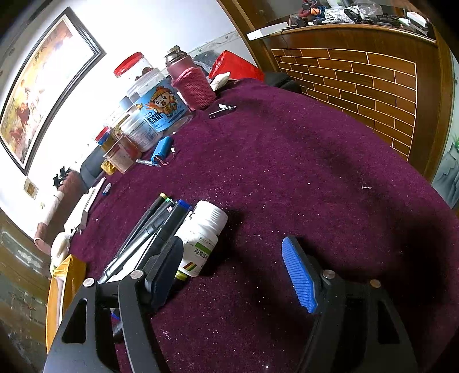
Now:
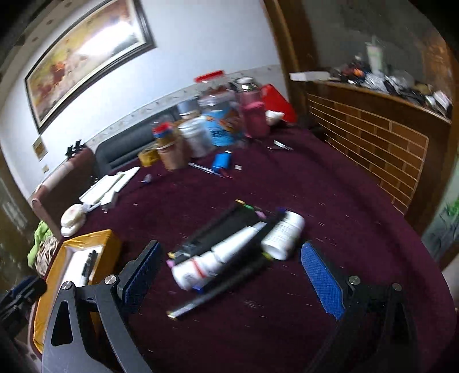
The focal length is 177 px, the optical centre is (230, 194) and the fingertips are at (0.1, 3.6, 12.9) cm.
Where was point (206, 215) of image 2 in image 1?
[138, 219]
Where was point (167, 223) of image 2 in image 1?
[113, 234]
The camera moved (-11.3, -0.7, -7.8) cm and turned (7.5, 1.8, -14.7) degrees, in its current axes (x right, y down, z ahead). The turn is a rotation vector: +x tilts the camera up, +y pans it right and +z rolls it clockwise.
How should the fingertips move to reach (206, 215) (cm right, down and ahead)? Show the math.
Same point in image 1: (138, 219)
Lens distortion: too large to triangulate
Depth ≈ 31.2 cm
Right of the camera ≈ -4.4 cm
Down from the camera ≈ 3.7 cm
Offset = (right, down, depth) - fingertips = (-4.4, 3.7, 31.2) - (0.1, 3.6, 12.9) = (-4.5, 0.1, 18.3) cm
Would closing now pinch that exact spot? no
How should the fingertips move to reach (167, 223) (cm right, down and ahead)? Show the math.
Same point in image 1: (113, 234)
Lens distortion: too large to triangulate
Depth ≈ 32.3 cm
Right of the camera ≈ -12.2 cm
Down from the camera ≈ 5.5 cm
Offset = (right, down, depth) - fingertips = (-12.2, 5.5, 32.3) - (0.1, 3.6, 12.9) = (-12.3, 1.9, 19.4) cm
Would closing now pinch that exact spot? no
